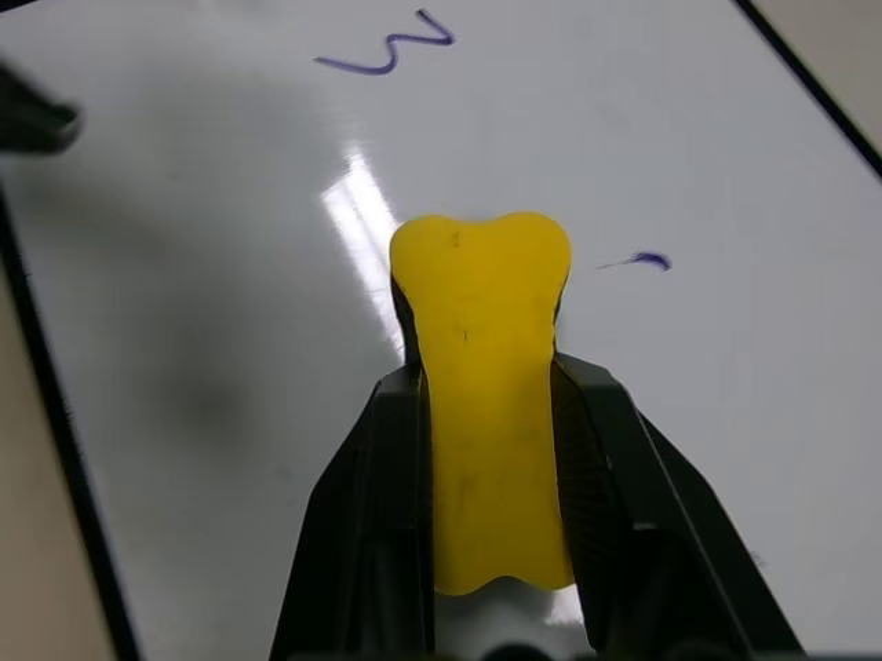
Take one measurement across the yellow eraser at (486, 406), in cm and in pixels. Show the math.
Physical span ≈ 6.5 cm
Edge pixels: (479, 222), (494, 579)
Apparent span = √((494 − 479)² + (579 − 222)²) = 357 px
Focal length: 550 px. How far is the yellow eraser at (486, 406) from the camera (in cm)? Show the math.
Depth = focal length × physical span ÷ apparent span = 550 × 6.5 ÷ 357 = 10.0 cm
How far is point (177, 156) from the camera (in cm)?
13.5
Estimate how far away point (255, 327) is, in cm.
12.4
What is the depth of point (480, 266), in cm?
10.5
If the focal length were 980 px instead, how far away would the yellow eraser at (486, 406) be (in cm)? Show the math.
Depth = focal length × physical span ÷ apparent span = 980 × 6.5 ÷ 357 = 17.8 cm
